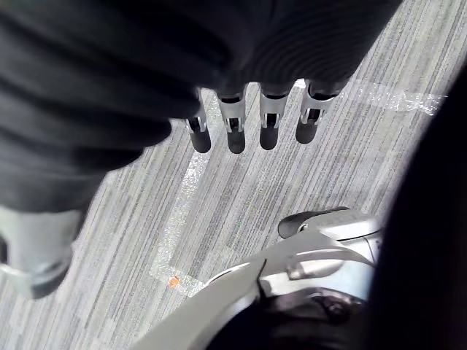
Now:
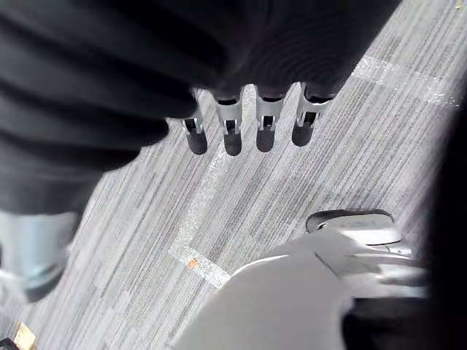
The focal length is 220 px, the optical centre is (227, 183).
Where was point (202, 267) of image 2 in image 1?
[184, 284]
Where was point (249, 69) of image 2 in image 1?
on the gripper
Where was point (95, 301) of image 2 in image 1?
[79, 334]
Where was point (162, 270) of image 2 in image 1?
[144, 293]
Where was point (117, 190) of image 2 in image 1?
[92, 217]
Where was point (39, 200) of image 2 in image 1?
on the gripper
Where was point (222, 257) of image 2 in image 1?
[202, 272]
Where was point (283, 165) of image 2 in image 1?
[250, 175]
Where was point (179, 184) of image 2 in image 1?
[154, 203]
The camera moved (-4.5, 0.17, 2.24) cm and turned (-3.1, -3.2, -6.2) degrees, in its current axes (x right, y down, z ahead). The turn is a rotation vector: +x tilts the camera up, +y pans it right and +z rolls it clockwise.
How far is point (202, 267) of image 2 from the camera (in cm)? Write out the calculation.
Same point in image 1: (184, 284)
Lens distortion: small
Without the rotation = (184, 284) rotated by (3.1, 3.2, 6.2) degrees = (188, 265)
Disparity in x = 188 − 202 = -14 px
Pixels from centre = 188 − 227 = -39 px
Depth = (focal length × move right − pixels from centre × move ahead) ÷ disparity = (220 × (-4.5) − (-39) × 2.24) ÷ (-14) = (-990 − (-87.36)) ÷ (-14) = -902.64 ÷ (-14) = 64.5 cm
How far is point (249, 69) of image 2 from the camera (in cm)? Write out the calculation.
Same point in image 1: it moves with the camera, so can't triangulate
Estimated depth ≈ 7.4 cm
